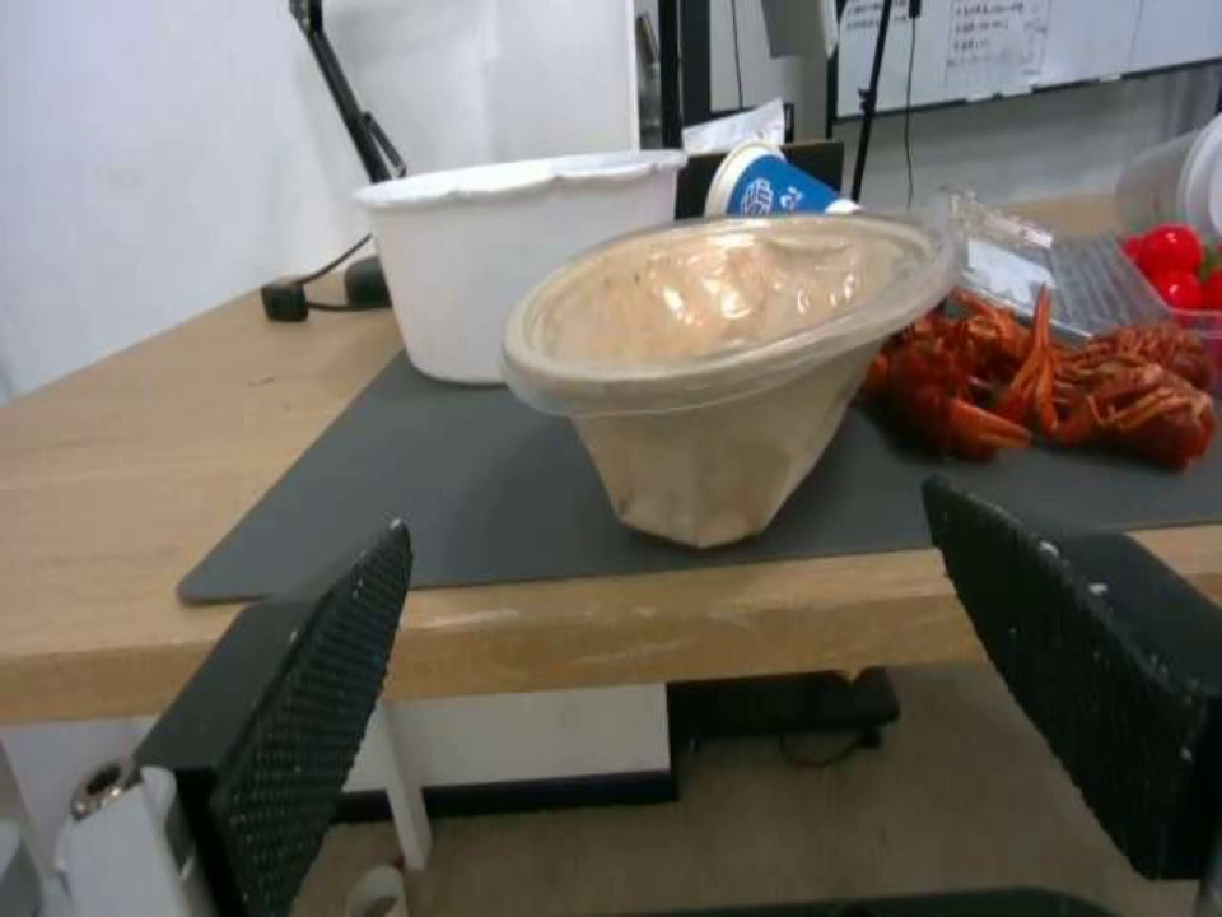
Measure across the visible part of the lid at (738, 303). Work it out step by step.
Real size ≈ 15.1 cm
Edges: (503, 351), (958, 260)
Size in the image = √((958 − 503)² + (351 − 260)²) = 464 px
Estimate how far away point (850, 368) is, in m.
0.193
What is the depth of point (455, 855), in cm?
102.4
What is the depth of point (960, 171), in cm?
260.3
